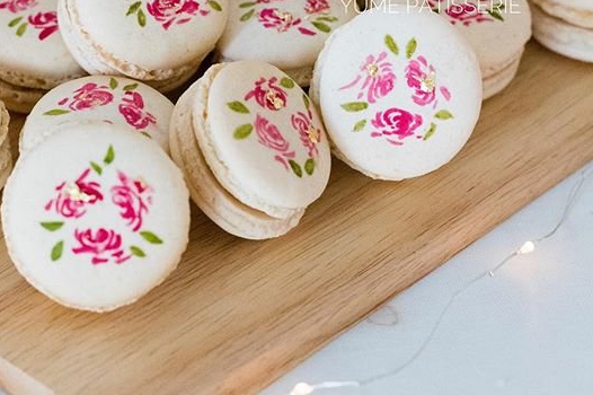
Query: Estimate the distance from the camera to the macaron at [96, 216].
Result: 19.7 in
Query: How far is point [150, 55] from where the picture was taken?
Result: 21.7 in
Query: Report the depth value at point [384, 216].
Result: 21.4 in
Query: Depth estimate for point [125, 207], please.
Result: 19.7 in
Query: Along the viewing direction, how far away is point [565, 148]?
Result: 22.3 in
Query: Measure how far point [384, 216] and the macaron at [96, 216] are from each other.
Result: 3.3 in
